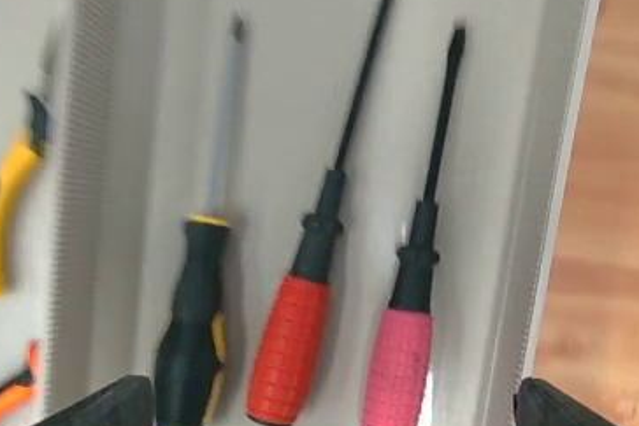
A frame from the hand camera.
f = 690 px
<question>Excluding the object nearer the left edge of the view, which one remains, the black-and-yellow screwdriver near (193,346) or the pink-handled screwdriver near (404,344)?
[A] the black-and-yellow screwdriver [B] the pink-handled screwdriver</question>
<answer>B</answer>
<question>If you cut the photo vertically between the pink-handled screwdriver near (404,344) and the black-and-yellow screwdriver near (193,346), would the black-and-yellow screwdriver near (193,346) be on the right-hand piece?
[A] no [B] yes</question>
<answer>A</answer>
